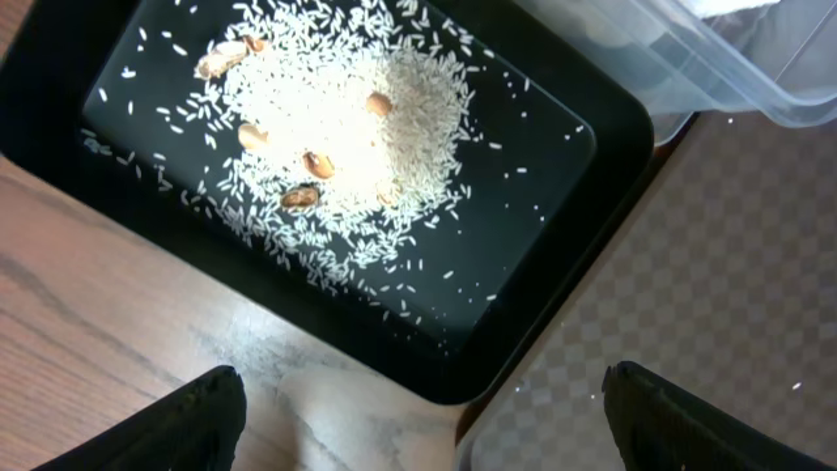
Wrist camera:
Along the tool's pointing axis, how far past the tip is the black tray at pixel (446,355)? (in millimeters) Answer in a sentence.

The black tray at pixel (446,355) lies ahead of the gripper tips, along the gripper axis, by 132 mm.

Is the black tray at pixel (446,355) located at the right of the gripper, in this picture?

Yep

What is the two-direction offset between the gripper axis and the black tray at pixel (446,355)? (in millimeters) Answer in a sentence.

In the gripper frame, pointing the fingers straight at the black tray at pixel (446,355) calls for a shift of 16 mm right and 108 mm down.

